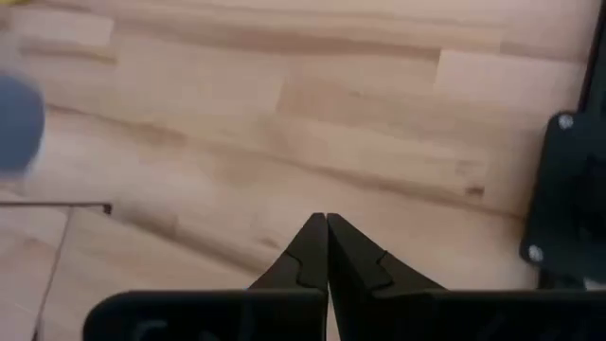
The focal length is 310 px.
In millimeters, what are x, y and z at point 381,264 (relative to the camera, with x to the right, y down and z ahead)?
(18, 21, 69)

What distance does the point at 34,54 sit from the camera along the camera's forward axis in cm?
46.2

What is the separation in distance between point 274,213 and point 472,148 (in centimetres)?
20.3

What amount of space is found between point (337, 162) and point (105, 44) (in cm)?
36.7

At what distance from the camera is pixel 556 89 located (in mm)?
269

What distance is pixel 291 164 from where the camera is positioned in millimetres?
328

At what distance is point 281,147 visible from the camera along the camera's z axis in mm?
334

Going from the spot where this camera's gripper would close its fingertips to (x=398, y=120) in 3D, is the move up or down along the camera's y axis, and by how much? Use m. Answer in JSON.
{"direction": "up", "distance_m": 0.070}

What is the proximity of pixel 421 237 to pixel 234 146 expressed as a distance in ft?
0.71

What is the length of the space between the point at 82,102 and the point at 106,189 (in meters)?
0.13

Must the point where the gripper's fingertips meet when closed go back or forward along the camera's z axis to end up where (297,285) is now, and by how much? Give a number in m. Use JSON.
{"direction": "back", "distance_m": 0.049}

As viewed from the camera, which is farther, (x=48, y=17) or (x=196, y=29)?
(x=48, y=17)

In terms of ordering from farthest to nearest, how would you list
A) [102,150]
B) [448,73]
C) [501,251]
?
[102,150] > [448,73] > [501,251]

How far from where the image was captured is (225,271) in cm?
29.0

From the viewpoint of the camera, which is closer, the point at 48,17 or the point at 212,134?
the point at 212,134

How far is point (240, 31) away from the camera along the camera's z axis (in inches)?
14.41

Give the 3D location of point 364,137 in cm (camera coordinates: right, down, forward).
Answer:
(6.2, -3.5, 31.1)

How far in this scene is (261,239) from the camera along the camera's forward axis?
12.89 inches

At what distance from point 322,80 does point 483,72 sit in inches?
6.07

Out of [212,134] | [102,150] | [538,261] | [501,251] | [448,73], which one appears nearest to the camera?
[538,261]

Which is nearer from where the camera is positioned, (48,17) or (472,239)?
(472,239)

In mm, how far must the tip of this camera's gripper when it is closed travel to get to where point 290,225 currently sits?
216

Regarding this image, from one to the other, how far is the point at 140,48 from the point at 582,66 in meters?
0.48

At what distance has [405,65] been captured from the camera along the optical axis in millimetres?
307

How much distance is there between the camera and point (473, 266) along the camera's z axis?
0.891 ft

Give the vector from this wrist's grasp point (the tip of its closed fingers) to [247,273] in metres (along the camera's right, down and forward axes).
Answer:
(-0.061, 0.075, 0.178)

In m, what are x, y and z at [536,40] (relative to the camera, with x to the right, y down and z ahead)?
(0.213, -0.120, 0.277)
